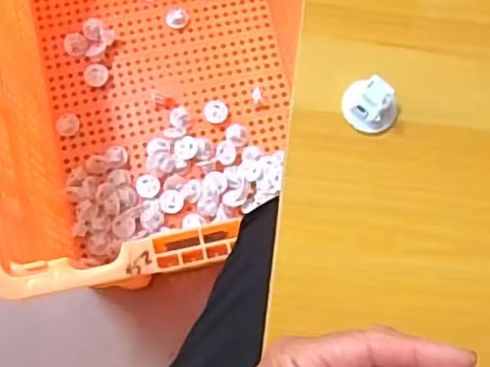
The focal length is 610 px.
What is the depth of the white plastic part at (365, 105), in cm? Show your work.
Opposite edges: (372, 75), (372, 135)
True size ~ 3.6 cm
Size in pixels = 135 - 75 = 60 px
Distance from the camera = focal length * true size / size in pixels = 610 * 3.6 / 60 = 36.6 cm
